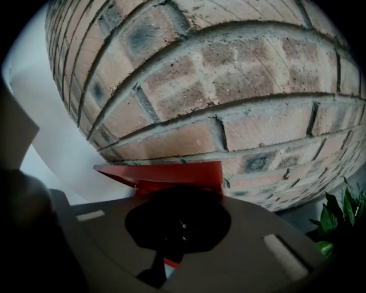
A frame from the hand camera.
Of the wall at (229,85) and pixel (188,117), the camera is farther from pixel (188,117).
In camera coordinates, pixel (146,197) has a depth of 73 millimetres.
The range from the camera to pixel (189,98) is 72 millimetres.
Given pixel (126,150) and pixel (261,128), the farther one from the lens is pixel (126,150).
Pixel (187,138) is at a depth of 105 millimetres.
From where the picture was taken, pixel (165,136) is about 112 millimetres away.
The Euclidean distance from pixel (188,117) to the wall at (229,85) measures 47 millimetres.
The vector from pixel (261,128) to pixel (126,150) has a length of 228 millimetres.
